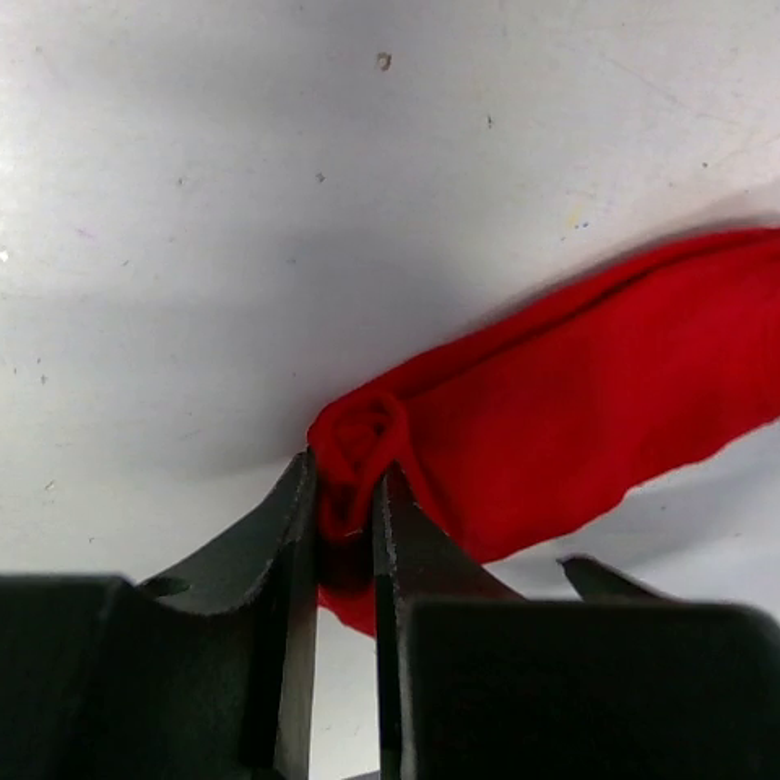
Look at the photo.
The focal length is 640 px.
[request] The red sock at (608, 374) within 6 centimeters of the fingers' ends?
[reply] no
